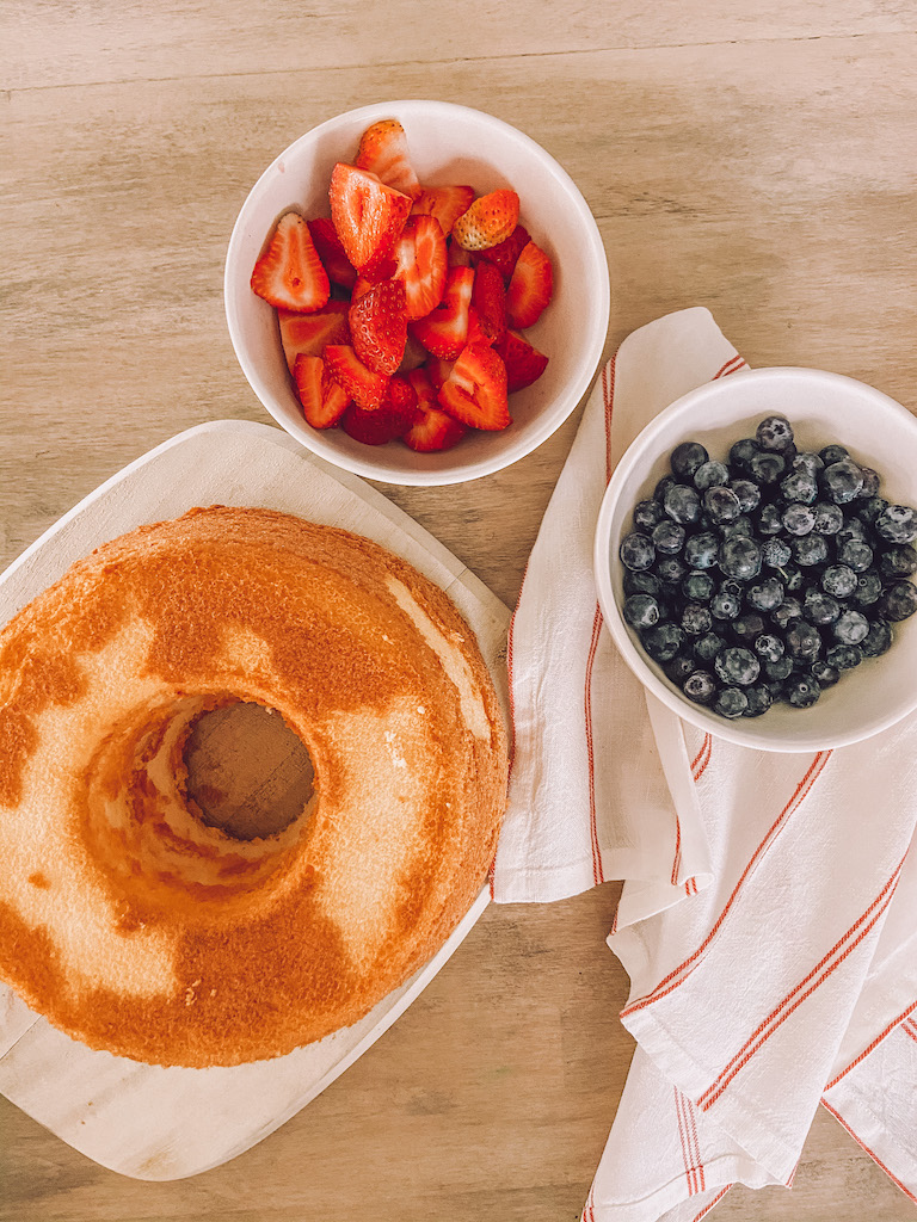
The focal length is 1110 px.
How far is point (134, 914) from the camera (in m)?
0.438
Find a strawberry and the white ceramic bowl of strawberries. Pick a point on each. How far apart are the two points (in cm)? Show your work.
Strawberry: at (365, 215), depth ~ 42.9 cm
White ceramic bowl of strawberries: at (418, 291), depth ~ 43.5 cm
Offset in the image plane ~ 3.4 cm
Depth offset = 43.5 - 42.9 = 0.6 cm
Distance = sqrt(offset in the image plane**2 + depth offset**2) = sqrt(3.4**2 + 0.6**2) = 3.5 cm
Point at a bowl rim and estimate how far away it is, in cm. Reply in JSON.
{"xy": [590, 321], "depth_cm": 43.4}
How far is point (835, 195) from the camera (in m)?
0.518
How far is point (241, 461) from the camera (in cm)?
51.1
